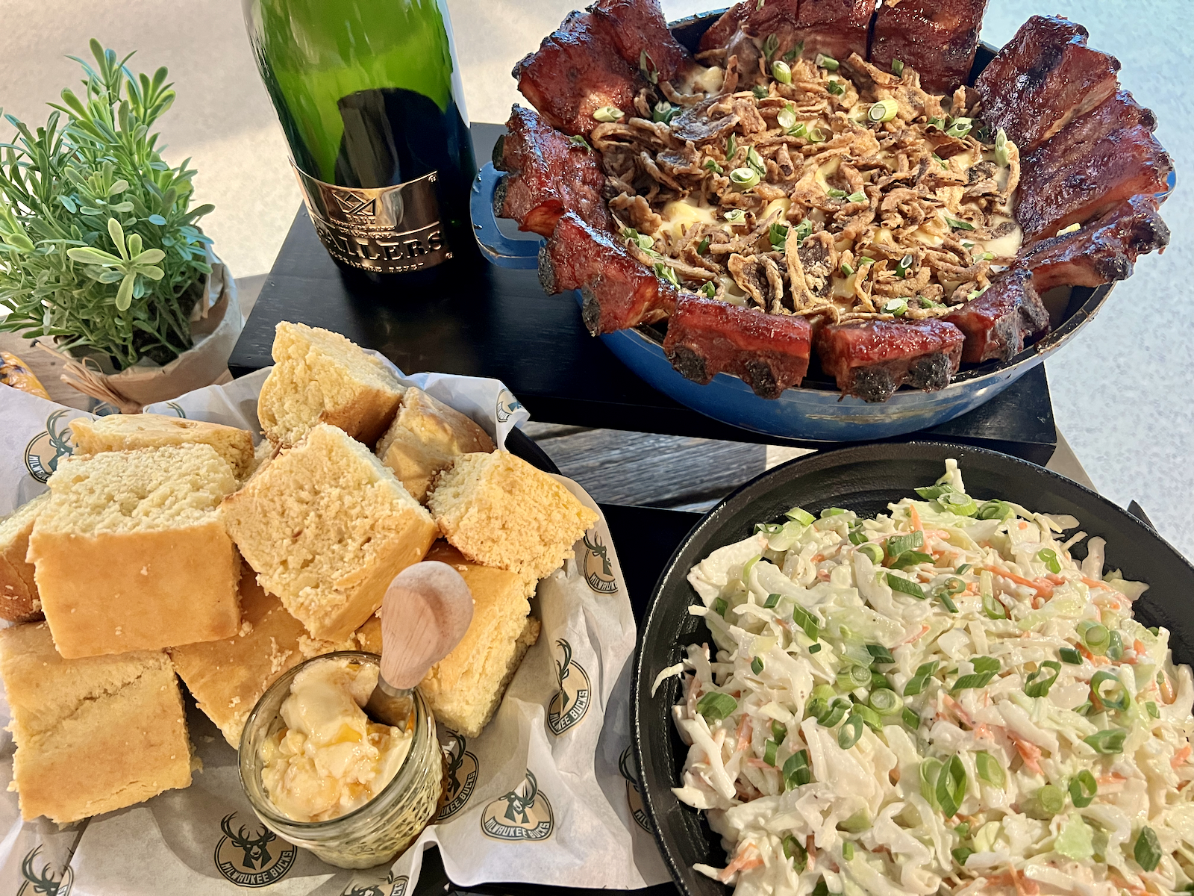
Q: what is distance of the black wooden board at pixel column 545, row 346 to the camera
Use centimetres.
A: 44.7 centimetres
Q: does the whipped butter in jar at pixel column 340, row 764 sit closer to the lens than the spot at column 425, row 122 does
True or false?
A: True
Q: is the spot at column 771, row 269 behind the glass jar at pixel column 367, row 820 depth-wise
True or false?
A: True
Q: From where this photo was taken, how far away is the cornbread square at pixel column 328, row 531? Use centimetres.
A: 34.1 centimetres
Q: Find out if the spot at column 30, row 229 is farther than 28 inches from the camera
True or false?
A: False
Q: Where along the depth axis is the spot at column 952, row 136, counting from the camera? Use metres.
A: 0.417 metres
